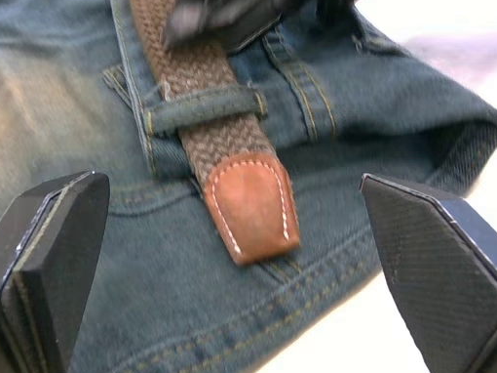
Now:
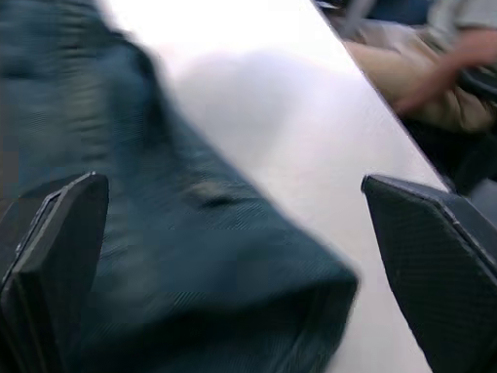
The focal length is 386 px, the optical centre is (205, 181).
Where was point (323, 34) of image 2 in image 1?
out of view
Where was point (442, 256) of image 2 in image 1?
on the gripper
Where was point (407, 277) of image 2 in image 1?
on the gripper
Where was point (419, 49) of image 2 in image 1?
out of view
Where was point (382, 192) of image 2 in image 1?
on the gripper
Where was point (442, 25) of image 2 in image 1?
out of view
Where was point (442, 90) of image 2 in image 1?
out of view
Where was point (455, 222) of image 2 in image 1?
on the gripper
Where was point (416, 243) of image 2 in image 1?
on the gripper
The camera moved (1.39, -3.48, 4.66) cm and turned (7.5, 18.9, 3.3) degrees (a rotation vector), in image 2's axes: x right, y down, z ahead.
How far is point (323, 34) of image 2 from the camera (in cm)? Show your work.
Match in image 1: out of view, so can't triangulate
Depth ≈ 38.0 cm
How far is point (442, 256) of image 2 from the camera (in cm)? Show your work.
Match in image 1: it moves with the camera, so can't triangulate
Depth ≈ 7.0 cm
